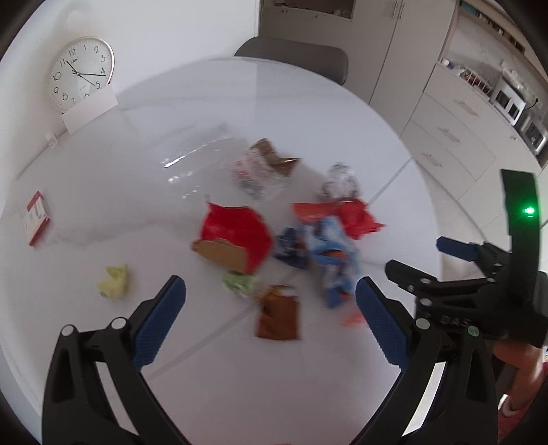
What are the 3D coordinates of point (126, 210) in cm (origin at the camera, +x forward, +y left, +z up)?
(27.1, 22.6, 2.0)

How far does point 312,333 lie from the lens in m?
0.213

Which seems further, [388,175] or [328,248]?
[388,175]

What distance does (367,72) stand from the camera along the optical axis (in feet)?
4.345

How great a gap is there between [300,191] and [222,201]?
4.55 inches

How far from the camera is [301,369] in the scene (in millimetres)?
191

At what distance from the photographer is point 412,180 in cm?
35.5

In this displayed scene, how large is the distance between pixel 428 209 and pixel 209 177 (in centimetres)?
39.9

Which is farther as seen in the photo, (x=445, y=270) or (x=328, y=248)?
(x=445, y=270)

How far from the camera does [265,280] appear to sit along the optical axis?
0.242 meters

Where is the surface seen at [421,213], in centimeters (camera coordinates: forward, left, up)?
(31.5, -27.3, 1.9)

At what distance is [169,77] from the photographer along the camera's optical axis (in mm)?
530

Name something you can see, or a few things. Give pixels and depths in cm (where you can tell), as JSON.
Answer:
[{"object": "red bag", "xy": [355, 214], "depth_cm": 25.0}, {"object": "yellow wad", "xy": [114, 282], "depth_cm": 20.1}, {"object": "brown wrapper", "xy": [277, 315], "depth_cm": 20.8}, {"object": "crumpled white paper ball", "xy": [339, 180], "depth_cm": 25.2}, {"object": "small red box", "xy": [36, 219]}, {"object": "clock", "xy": [81, 73]}]

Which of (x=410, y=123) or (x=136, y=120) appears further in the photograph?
(x=410, y=123)

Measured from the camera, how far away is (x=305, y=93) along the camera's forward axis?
0.484 m

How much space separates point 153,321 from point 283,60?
0.901 metres

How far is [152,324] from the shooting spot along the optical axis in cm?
7.0
